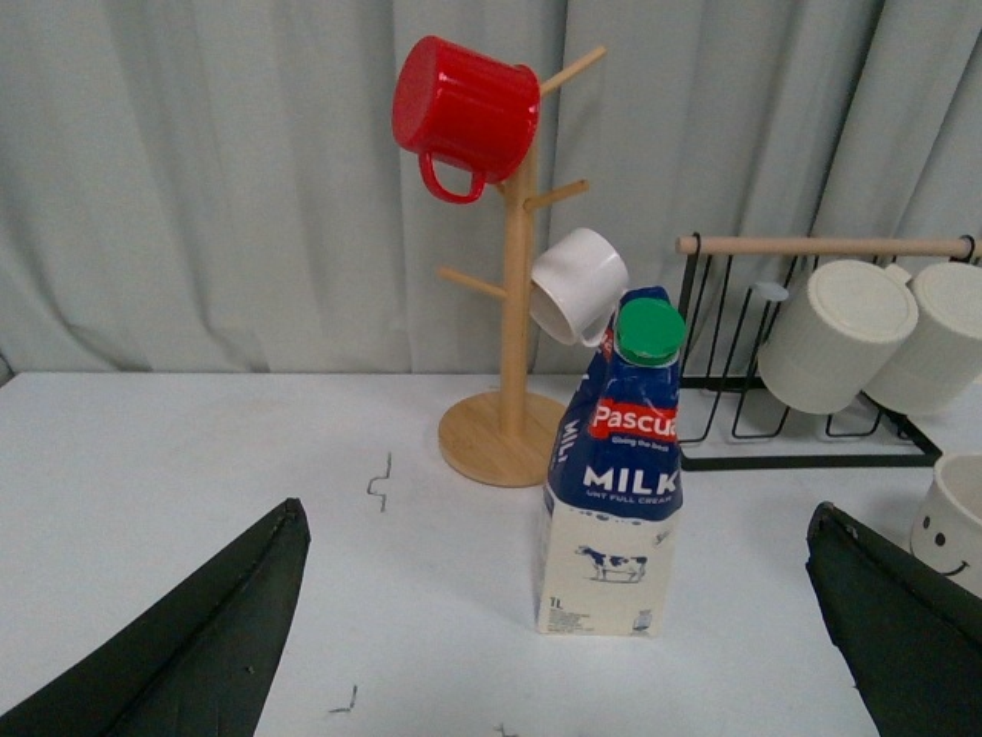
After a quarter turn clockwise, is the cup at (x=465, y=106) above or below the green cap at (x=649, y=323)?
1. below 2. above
2
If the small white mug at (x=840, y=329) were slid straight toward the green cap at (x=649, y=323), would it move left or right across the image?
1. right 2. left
2
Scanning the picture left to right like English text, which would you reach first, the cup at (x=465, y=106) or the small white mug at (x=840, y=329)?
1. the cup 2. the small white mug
1
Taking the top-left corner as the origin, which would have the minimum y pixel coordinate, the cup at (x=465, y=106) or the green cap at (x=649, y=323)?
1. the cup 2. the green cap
1
